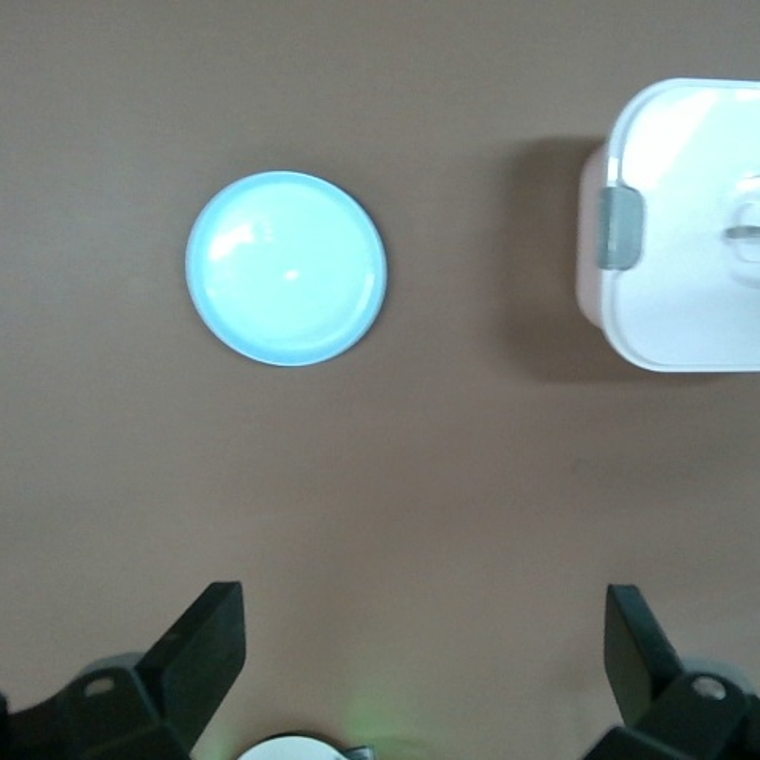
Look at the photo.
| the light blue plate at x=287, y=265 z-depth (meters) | 0.601 |
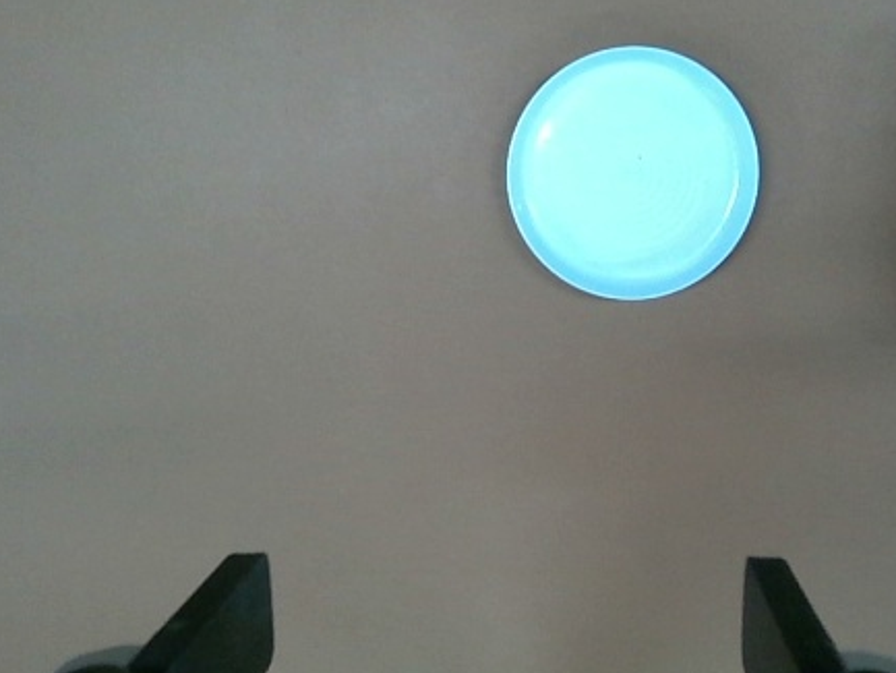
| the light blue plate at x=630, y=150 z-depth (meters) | 0.600 |
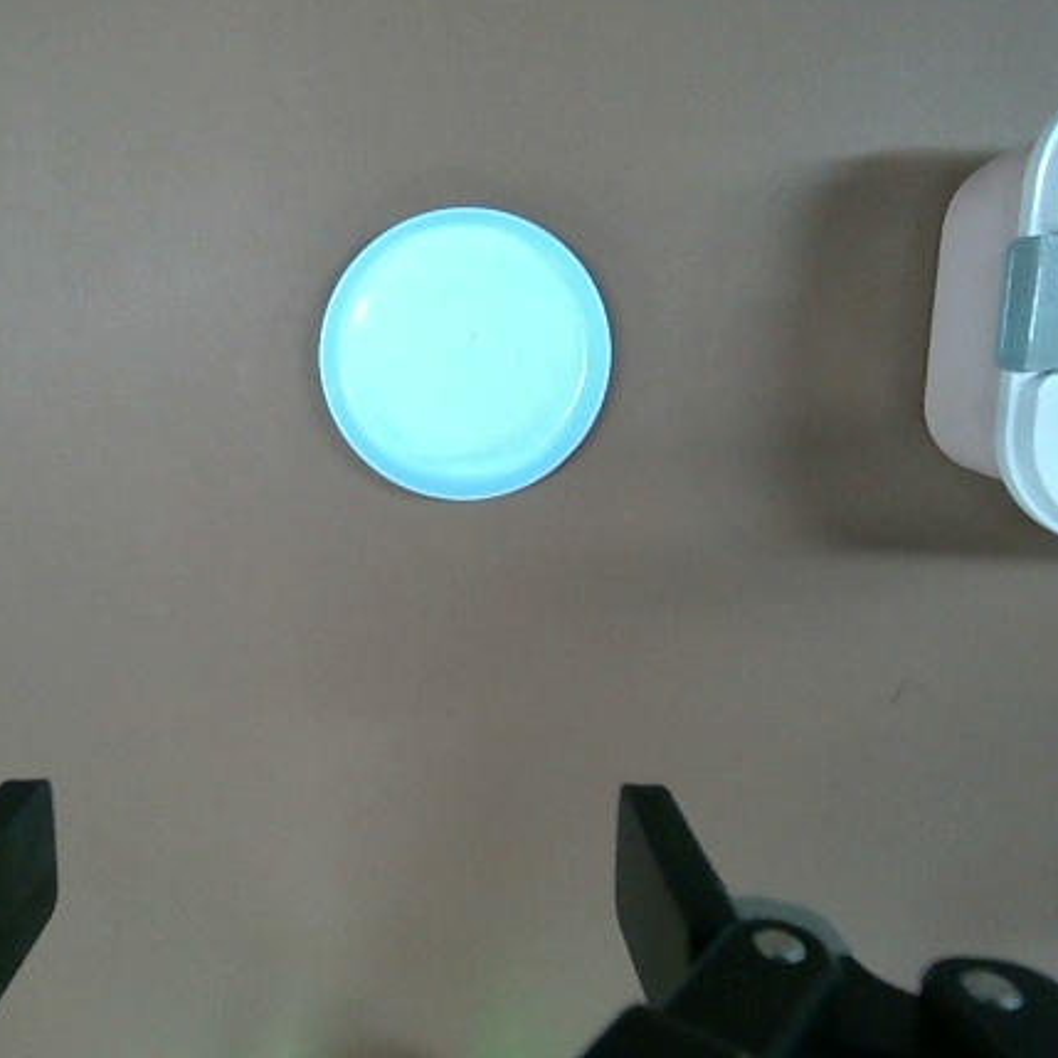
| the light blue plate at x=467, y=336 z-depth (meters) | 0.620 |
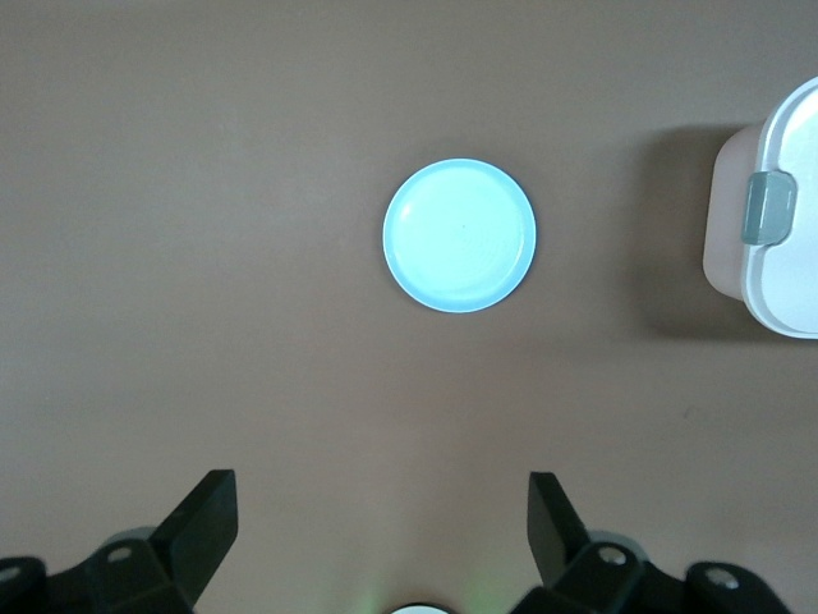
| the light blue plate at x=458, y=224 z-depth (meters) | 0.610 |
